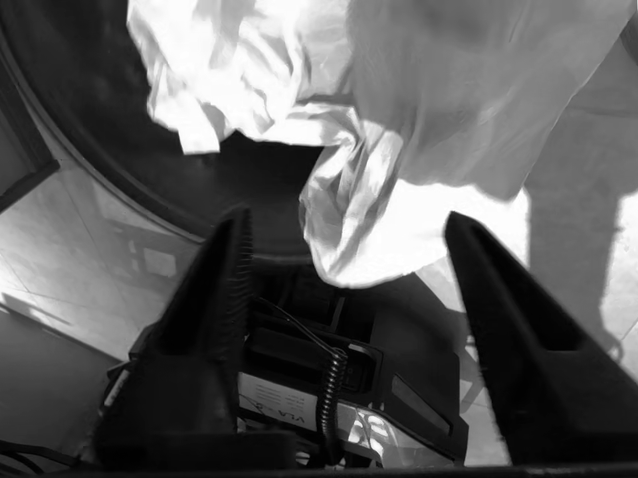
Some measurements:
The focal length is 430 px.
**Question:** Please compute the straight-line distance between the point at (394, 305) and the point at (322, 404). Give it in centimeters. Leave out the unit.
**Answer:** 26.8

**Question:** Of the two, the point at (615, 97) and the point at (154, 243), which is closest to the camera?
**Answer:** point at (615, 97)

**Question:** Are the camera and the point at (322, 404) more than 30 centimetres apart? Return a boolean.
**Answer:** True

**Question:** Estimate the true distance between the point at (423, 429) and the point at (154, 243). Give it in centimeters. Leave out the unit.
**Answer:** 57.0

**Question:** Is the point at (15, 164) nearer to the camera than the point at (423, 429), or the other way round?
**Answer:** point at (423, 429)

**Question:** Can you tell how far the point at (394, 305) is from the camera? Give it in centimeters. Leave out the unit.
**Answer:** 68.6

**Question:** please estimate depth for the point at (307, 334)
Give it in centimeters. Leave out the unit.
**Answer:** 50.3

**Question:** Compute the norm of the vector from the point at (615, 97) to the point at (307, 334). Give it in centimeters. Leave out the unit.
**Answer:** 40.9

